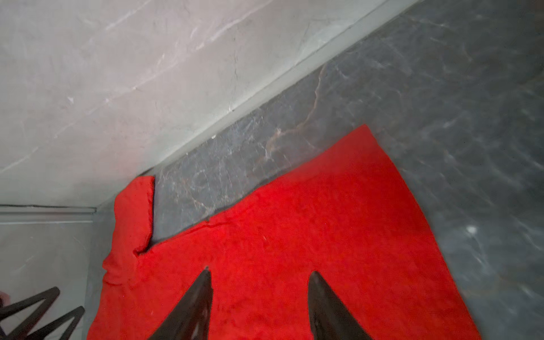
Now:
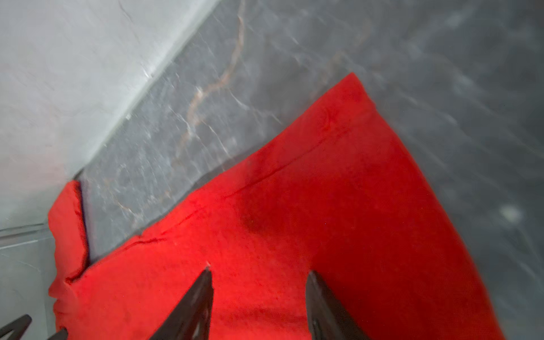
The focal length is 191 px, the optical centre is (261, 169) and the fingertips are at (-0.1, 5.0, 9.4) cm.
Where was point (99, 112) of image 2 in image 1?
[187, 129]
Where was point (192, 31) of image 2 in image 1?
[275, 90]
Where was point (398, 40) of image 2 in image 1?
[416, 129]
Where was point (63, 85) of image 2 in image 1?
[176, 110]
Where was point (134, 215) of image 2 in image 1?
[206, 208]
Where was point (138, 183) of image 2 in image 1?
[214, 185]
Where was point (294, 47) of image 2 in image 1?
[351, 118]
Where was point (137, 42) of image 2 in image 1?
[234, 90]
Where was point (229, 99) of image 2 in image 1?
[302, 140]
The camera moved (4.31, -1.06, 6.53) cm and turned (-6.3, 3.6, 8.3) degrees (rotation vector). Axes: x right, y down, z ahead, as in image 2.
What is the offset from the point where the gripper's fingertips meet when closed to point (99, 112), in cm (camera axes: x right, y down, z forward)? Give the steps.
Same point in image 1: (187, 129)
Lens distortion: small
With the camera's turn undone = (187, 129) rotated by (6.3, -3.6, -8.3) degrees = (164, 118)
Shift in x = 164 - 99 = 65 px
Pixels from centre = 164 - 261 = -97 px
Depth = (focal length × move right - pixels from centre × move ahead) / shift = (191 × 4.31 - (-97) × 6.53) / 65 = (823.21 - (-633.41)) / 65 = 1456.62 / 65 = 22.4 cm
Right of the camera ≈ -18.9 cm
Down from the camera ≈ -6.3 cm
From the fingertips = (right, down, depth) - fingertips = (-18.9, -6.3, 22.4) - (-0.1, 5.0, 9.4) = (-18.8, -11.3, 13.0) cm
Between the fingers? no
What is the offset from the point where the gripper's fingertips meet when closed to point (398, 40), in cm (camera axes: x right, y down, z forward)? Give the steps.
Same point in image 1: (416, 129)
Lens distortion: small
With the camera's turn undone = (416, 129) rotated by (6.3, -3.6, -8.3) degrees = (393, 88)
Shift in y = 88 - 40 = 48 px
Pixels from centre = 88 - 169 = -81 px
Depth = (focal length × move down - pixels from centre × move ahead) / shift = (191 × (-1.06) - (-81) × 6.53) / 48 = (-202.46 - (-528.93)) / 48 = 326.47 / 48 = 6.8 cm
Right of the camera ≈ 4.9 cm
Down from the camera ≈ -4.3 cm
From the fingertips = (right, down, depth) - fingertips = (4.9, -4.3, 6.8) - (-0.1, 5.0, 9.4) = (5.0, -9.3, -2.6) cm
Between the fingers? no
